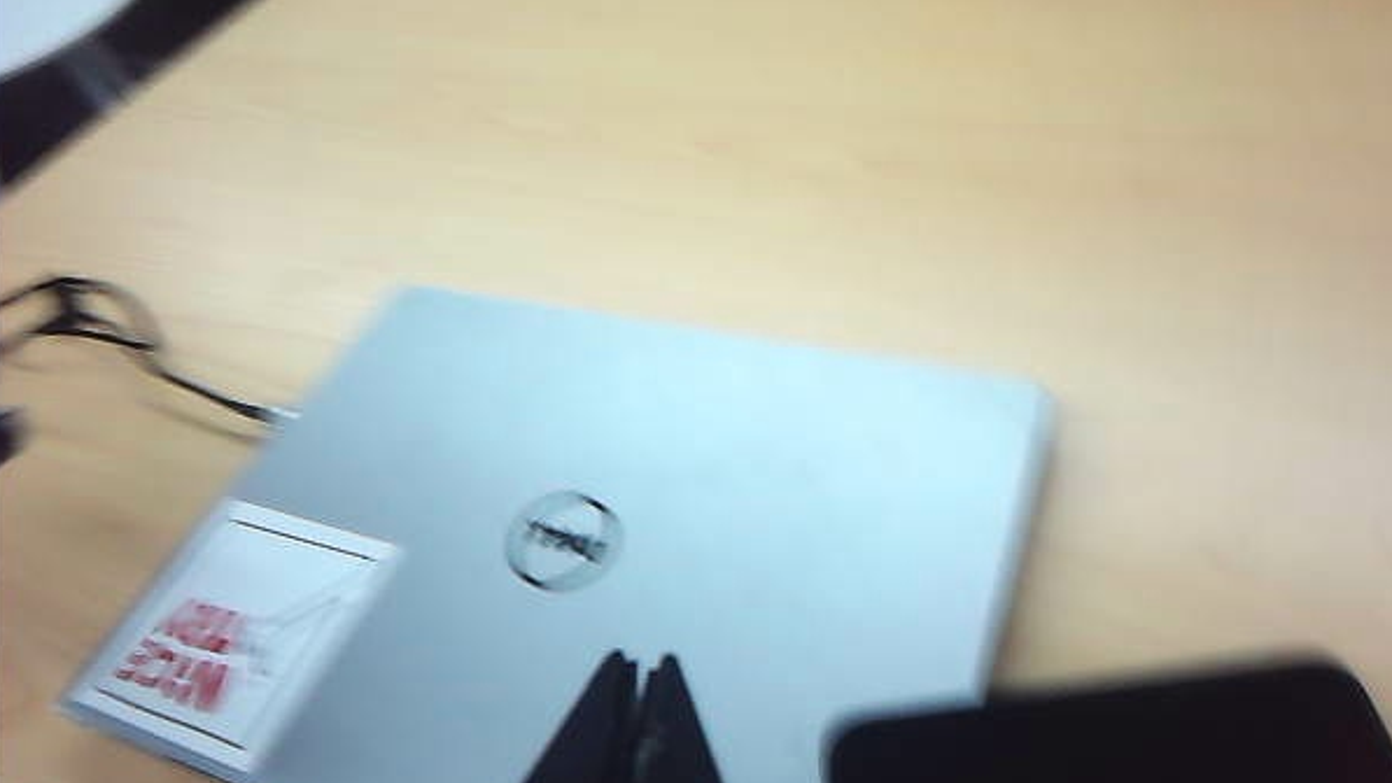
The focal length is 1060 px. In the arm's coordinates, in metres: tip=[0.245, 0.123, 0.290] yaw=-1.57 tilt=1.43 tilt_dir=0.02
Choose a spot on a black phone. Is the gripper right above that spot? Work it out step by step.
Black phone: pixel (1141, 756)
Spot straight below the gripper: below the image
Error right in the image ≈ 0.090 m
Error up in the image ≈ 0.107 m
Image right, in the arm's axes = (cos(yaw), sin(yaw)) = (cos(-1.57), sin(-1.57)) = (0.001, -1.000)
Image up, in the arm's axes = (-sin(yaw), cos(yaw)) = (1.000, 0.001)
Move = error right · image right + error up · image up = 0.090 · (0.001, -1.000) + 0.107 · (1.000, 0.001) = (0.107, -0.090) m
Goal = tip + move = (0.245, 0.123) + (0.107, -0.090) = (0.352, 0.033) m
Distance to move = √(0.107² + (-0.090)²) = 0.140 m
Lined up (within 0.02 m)? 0.140 ≥ 0.02, so no
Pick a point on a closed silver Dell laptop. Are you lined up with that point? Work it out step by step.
Closed silver Dell laptop: pixel (686, 504)
Spot straight below the gripper: below the image
Error right in the image ≈ -0.053 m
Error up in the image ≈ 0.207 m
Image right, in the arm's axes = (cos(yaw), sin(yaw)) = (cos(-1.57), sin(-1.57)) = (0.001, -1.000)
Image up, in the arm's axes = (-sin(yaw), cos(yaw)) = (1.000, 0.001)
Move = error right · image right + error up · image up = -0.053 · (0.001, -1.000) + 0.207 · (1.000, 0.001) = (0.207, 0.053) m
Goal = tip + move = (0.245, 0.123) + (0.207, 0.053) = (0.452, 0.176) m
Distance to move = √(0.207² + 0.053²) = 0.214 m
Lined up (within 0.02 m)? 0.214 ≥ 0.02, so no
